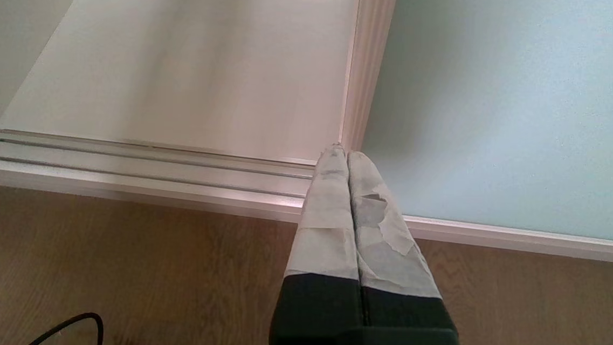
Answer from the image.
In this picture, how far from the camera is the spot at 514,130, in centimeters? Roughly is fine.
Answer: Approx. 37 centimeters.
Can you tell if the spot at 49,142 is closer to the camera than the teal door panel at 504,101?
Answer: No.
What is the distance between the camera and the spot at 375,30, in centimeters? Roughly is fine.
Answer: Approx. 26 centimeters.
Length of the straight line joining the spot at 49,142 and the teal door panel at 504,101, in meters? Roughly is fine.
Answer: Approx. 0.83 meters.
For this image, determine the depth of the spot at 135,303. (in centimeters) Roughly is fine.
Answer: Approx. 65 centimeters.
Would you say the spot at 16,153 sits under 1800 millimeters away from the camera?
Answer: Yes.
